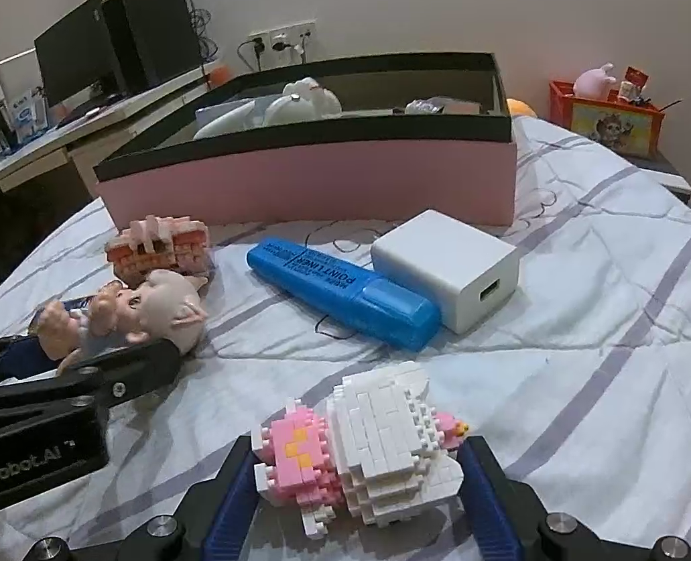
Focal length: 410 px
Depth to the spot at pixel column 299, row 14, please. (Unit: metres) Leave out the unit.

1.152

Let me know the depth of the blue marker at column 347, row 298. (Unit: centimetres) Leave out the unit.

15.6

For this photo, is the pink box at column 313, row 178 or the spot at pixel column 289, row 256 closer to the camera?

spot at pixel column 289, row 256

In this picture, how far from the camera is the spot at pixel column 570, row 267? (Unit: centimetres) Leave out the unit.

16.4

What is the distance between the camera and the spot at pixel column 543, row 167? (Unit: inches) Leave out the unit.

9.6

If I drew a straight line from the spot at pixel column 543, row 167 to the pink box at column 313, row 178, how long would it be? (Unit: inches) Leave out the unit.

5.9

